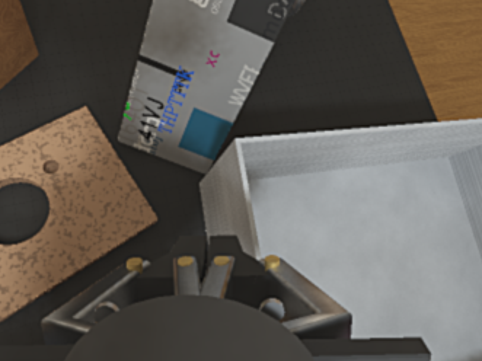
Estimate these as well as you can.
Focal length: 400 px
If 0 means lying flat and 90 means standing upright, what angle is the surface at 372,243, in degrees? 0
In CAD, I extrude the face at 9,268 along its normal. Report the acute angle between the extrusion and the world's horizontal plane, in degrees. 90
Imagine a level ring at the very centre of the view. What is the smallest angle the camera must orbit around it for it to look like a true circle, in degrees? 21
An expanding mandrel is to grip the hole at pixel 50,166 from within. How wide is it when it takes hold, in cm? 0.9
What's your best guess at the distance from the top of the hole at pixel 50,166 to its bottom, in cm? 0.8
